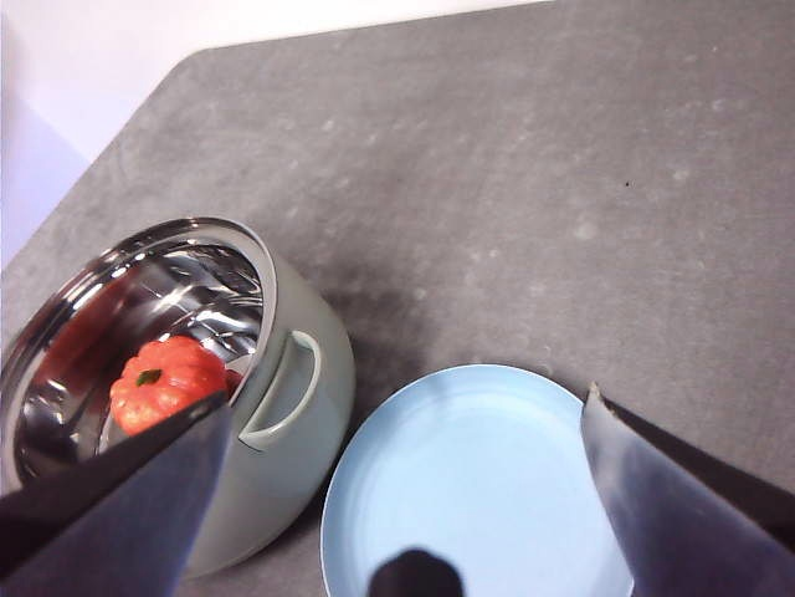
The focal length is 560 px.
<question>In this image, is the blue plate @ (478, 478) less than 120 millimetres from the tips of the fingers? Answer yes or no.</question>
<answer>no</answer>
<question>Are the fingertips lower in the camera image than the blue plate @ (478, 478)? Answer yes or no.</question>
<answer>No.</answer>
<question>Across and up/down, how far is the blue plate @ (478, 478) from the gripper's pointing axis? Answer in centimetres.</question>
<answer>The gripper should go 4.9 centimetres to the right and 17.9 centimetres down.</answer>
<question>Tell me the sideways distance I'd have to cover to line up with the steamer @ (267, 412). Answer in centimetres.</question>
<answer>About 8.2 centimetres to the left.</answer>
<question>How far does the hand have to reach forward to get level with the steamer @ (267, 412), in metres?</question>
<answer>Looks like 0.170 metres.</answer>
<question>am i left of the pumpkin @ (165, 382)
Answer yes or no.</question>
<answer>no</answer>
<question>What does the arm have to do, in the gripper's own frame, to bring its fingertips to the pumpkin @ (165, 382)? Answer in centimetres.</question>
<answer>In the end effector's own frame, reaching the pumpkin @ (165, 382) takes a move of 16.7 centimetres to the left, 12.4 centimetres down and 22.7 centimetres forward.</answer>
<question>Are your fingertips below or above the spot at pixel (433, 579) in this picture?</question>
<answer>The fingertips appear above the spot at pixel (433, 579) in the picture.</answer>
